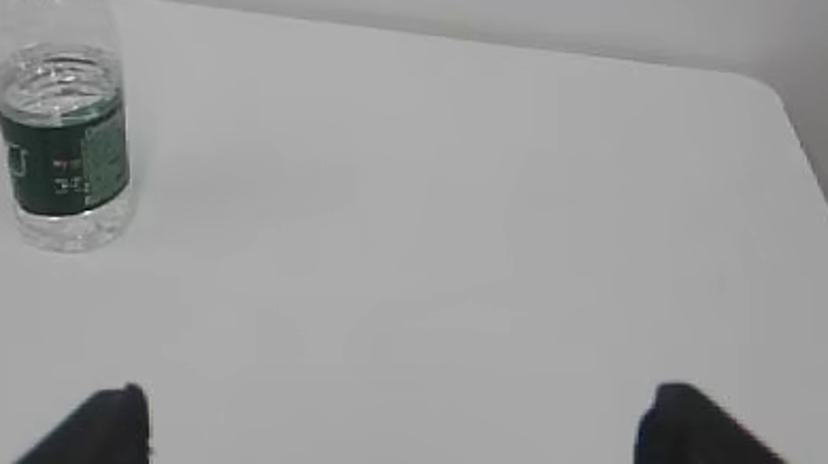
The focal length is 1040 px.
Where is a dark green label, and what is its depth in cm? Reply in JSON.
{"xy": [67, 169], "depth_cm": 50.4}
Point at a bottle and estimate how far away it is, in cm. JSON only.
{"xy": [54, 50], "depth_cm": 47.8}
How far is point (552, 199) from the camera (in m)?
0.61
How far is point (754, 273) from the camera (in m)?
0.58
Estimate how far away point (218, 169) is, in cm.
60.6
